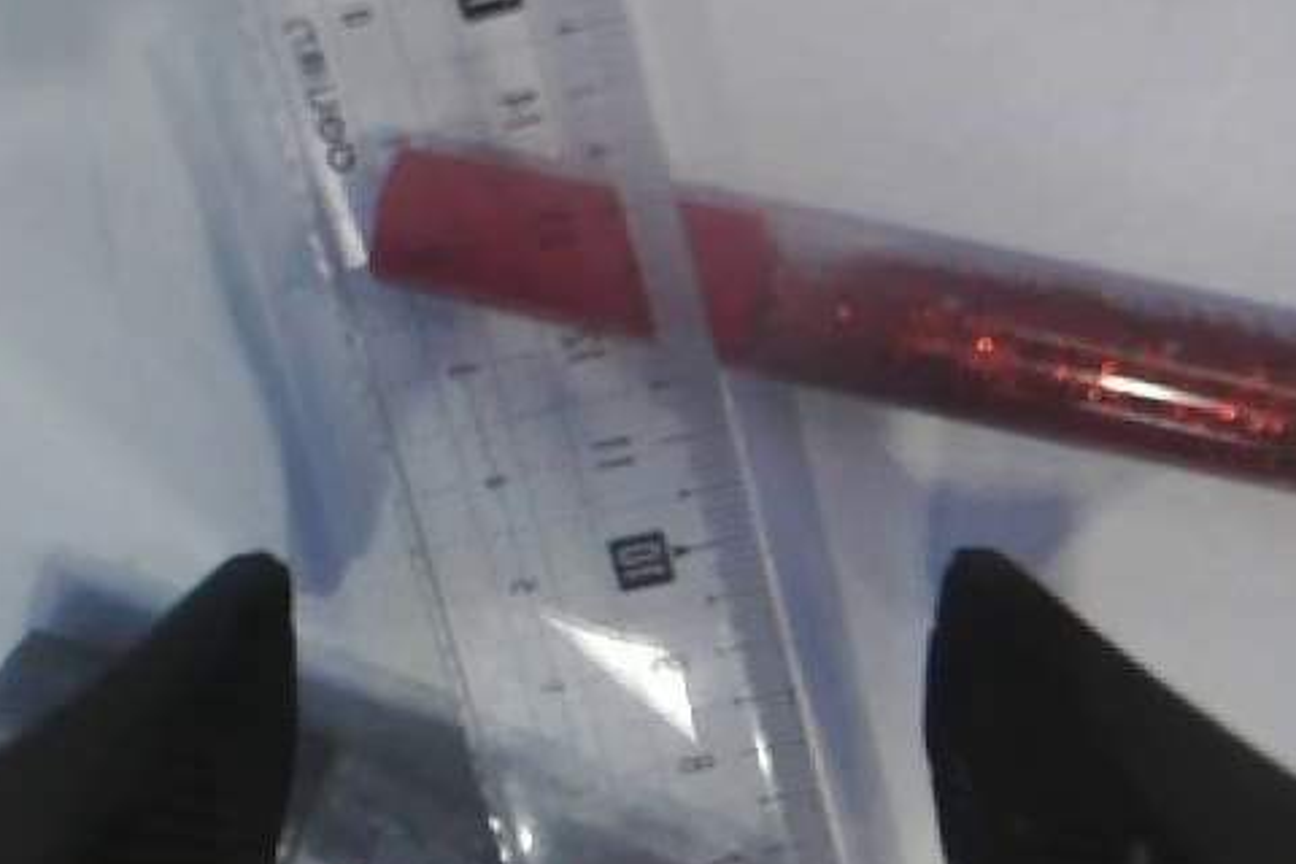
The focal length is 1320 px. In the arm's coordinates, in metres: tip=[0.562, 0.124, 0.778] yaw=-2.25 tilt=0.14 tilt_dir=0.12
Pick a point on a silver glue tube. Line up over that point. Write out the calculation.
Silver glue tube: pixel (368, 841)
Spot straight below the gripper: (609, 644)
Gap right in the image: about -0.023 m
Gap up in the image: about -0.024 m
Image right, in the arm's axes = (cos(yaw), sin(yaw)) = (cos(-2.25), sin(-2.25)) = (-0.628, -0.778)
Image up, in the arm's axes = (-sin(yaw), cos(yaw)) = (0.778, -0.628)
Move = gap right * image right + gap up * image up = -0.023 * (-0.628, -0.778) + (-0.024) * (0.778, -0.628) = (-0.004, 0.033) m
New position = tip + move = (0.562, 0.124) + (-0.004, 0.033) = (0.558, 0.157) m
Length of the move = sqrt((-0.004)^2 + 0.033^2) = 0.033 m
Lined up already (within 0.02 m)? 0.033 >= 0.02, so no
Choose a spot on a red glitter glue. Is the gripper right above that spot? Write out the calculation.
Red glitter glue: pixel (1016, 341)
Spot straight below the gripper: (609, 644)
Gap right in the image: about 0.034 m
Gap up in the image: about 0.028 m
Image right, in the arm's axes = (cos(yaw), sin(yaw)) = (cos(-2.25), sin(-2.25)) = (-0.628, -0.778)
Image up, in the arm's axes = (-sin(yaw), cos(yaw)) = (0.778, -0.628)
Move = gap right * image right + gap up * image up = 0.034 * (-0.628, -0.778) + 0.028 * (0.778, -0.628) = (0.000, -0.044) m
New position = tip + move = (0.562, 0.124) + (0.000, -0.044) = (0.562, 0.080) m
Length of the move = sqrt(0.000^2 + (-0.044)^2) = 0.044 m
Lined up (within 0.02 m)? 0.044 >= 0.02, so no
